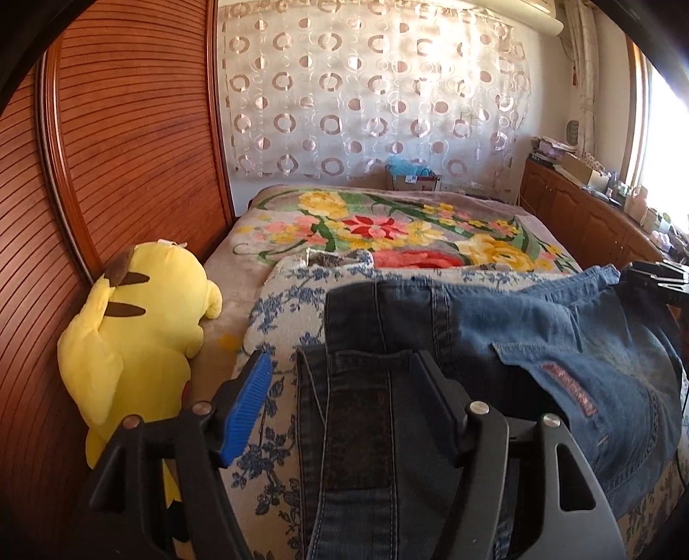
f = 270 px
Relative to the camera, the point at <354, 490> sits at a depth of 11.7 cm.
Seen from the camera, of the point at <352, 300> and the point at <382, 121> the further one is the point at <382, 121>.
Relative to the camera, the point at <313, 269> sits at a depth of 29.6 cm.
The distance from the camera to the point at <315, 232> is 87.8 cm.
In the depth comparison of the point at <392, 211> and the point at <390, 331>, the closer one is the point at <390, 331>.
